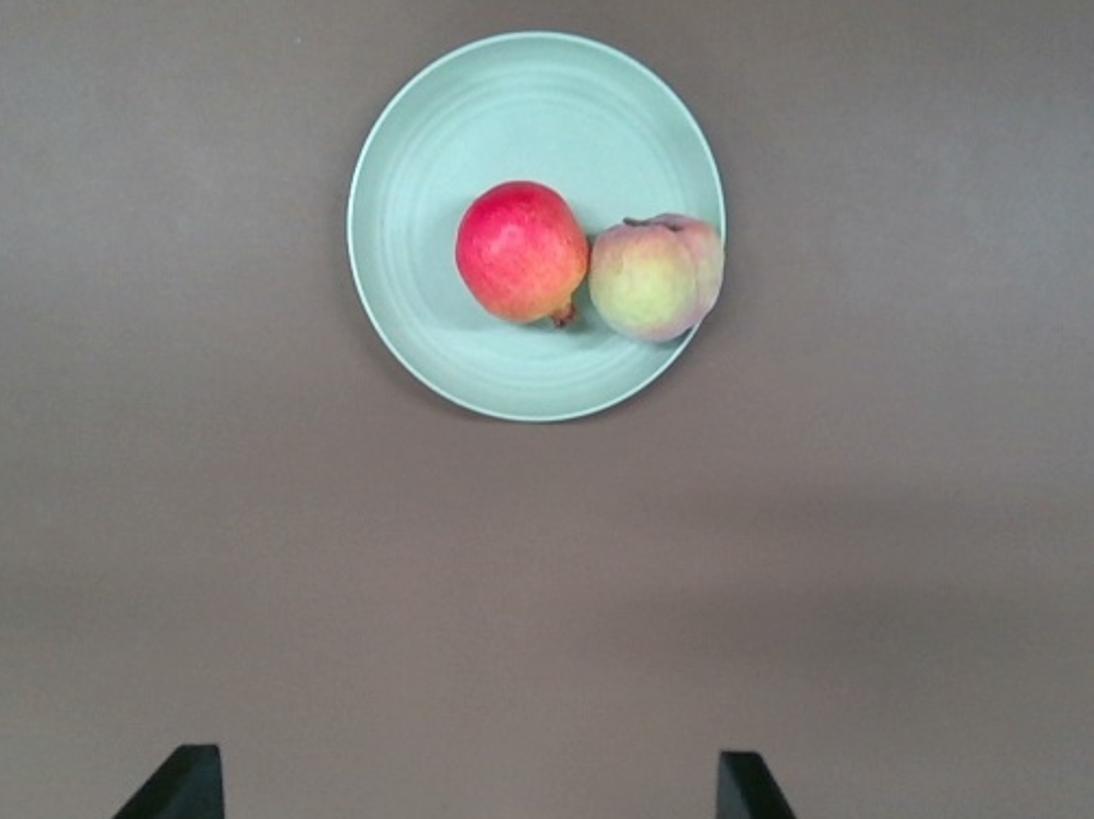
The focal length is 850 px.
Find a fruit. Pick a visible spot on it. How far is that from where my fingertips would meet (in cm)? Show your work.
Where the fingertips would meet: pixel (477, 769), depth: about 16.4 cm
Fruit: pixel (519, 242), depth: about 46.5 cm
Forward = object depth - fingertip depth = 46.5 - 16.4 = 30.1 cm
Right of the fingertips: about 0.4 cm
Down from the fingertips: about -18.1 cm
Distance = sqrt(forward^2 + right^2 + down^2) = sqrt(30.1^2 + 0.4^2 + (-18.1)^2) = 35.1 cm
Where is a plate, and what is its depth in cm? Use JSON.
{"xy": [563, 112], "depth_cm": 51.0}
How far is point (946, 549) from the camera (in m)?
0.57
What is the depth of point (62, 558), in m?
0.56
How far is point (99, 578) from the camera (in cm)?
56.2
